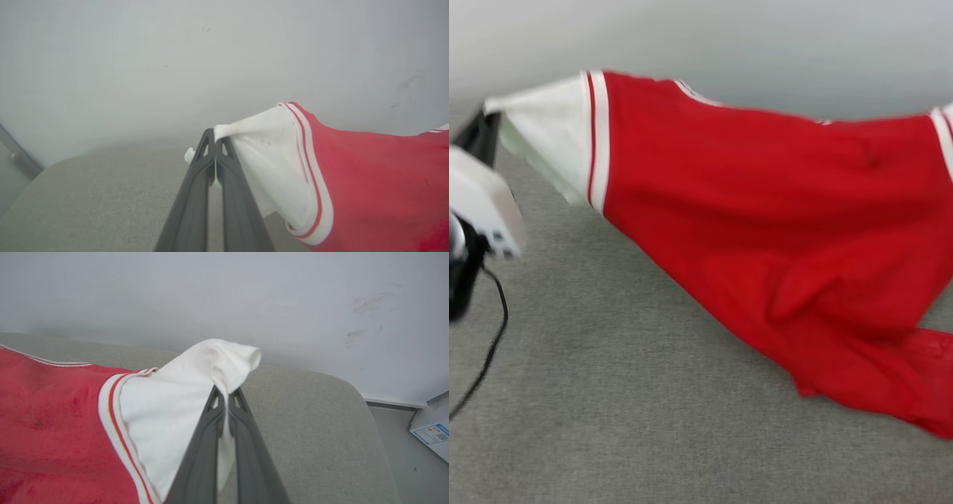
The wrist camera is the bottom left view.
Query: Which object, the surface at (x=132, y=275) or the surface at (x=174, y=332), has more distance to the camera?
Result: the surface at (x=174, y=332)
Query: So how far away from us is the surface at (x=100, y=275) in this picture? Give it in m.
Result: 0.42 m
Query: Is the surface at (x=286, y=287) or the surface at (x=376, y=490) the nearer one?
Result: the surface at (x=376, y=490)
Query: Depth estimate for the surface at (x=274, y=421), please. Give it in m.
Result: 0.31 m
Query: What distance is the surface at (x=160, y=354) from the camera at? Give it in m.
Result: 0.38 m
Query: How much is the distance from the surface at (x=376, y=490) to the surface at (x=274, y=421)? Give it in m.
Result: 0.20 m
Query: How far from the surface at (x=174, y=332) is the surface at (x=100, y=275)? Give it in m.
Result: 0.23 m
